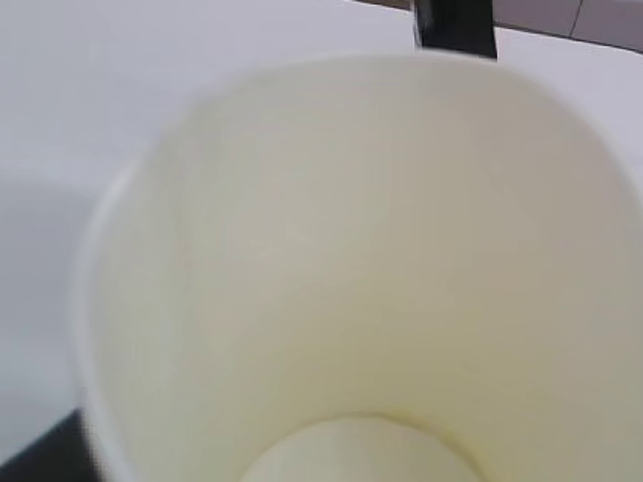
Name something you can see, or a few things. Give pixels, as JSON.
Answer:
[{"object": "cup", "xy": [387, 338]}]

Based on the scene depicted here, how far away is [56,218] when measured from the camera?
0.318 meters

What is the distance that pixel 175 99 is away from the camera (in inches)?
15.41

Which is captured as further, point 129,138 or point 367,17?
point 367,17

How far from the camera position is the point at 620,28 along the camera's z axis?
2.008 metres

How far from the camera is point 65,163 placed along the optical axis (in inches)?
13.59

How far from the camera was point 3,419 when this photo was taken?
0.817 feet

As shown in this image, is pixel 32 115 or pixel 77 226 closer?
pixel 77 226

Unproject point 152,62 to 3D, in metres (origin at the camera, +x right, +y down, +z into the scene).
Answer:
(-0.093, -0.099, 0.416)

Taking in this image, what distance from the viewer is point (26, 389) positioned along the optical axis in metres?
0.258

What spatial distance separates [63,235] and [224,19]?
20.6 cm

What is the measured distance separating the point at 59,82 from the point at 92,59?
28 millimetres

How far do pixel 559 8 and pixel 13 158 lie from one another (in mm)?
1910

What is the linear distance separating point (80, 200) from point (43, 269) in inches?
1.63

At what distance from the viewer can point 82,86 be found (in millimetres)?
392

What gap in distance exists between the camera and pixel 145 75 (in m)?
0.405

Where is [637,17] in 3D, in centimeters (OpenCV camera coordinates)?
(85.4, -60.3, 198.0)
